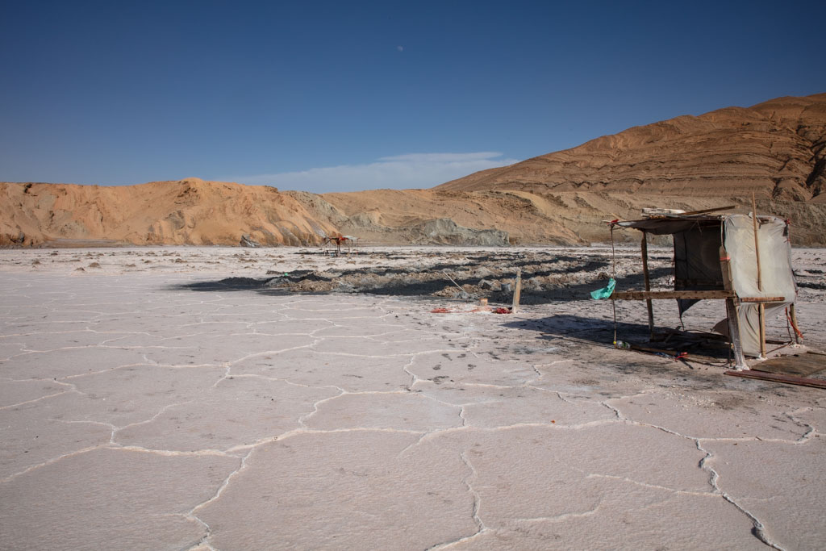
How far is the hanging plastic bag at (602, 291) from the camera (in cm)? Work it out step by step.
Endpoints: (591, 298), (616, 280)
Real span ≈ 32.4 cm
Apparent span = √((616 - 591)² + (298 - 280)²) = 31 px
Focal length ≈ 500 px
Depth = focal length × real span / apparent span = 500 × 32.4 / 31 = 522.6 cm
